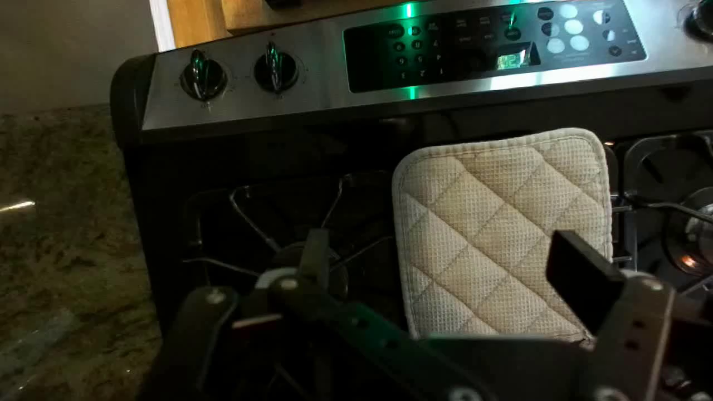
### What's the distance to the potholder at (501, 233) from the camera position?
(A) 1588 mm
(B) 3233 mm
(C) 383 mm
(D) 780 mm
(C) 383 mm

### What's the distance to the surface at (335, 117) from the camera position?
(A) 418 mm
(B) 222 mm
(A) 418 mm

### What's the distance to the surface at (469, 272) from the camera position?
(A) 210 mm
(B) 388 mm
(B) 388 mm

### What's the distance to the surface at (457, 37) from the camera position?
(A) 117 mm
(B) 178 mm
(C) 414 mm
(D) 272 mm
(C) 414 mm

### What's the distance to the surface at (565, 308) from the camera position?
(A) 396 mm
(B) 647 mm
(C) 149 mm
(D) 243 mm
(A) 396 mm

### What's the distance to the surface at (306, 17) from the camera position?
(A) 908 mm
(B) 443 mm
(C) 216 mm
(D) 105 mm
(B) 443 mm

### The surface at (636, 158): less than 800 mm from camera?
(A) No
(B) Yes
(B) Yes

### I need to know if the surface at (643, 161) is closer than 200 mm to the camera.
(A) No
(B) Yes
(A) No

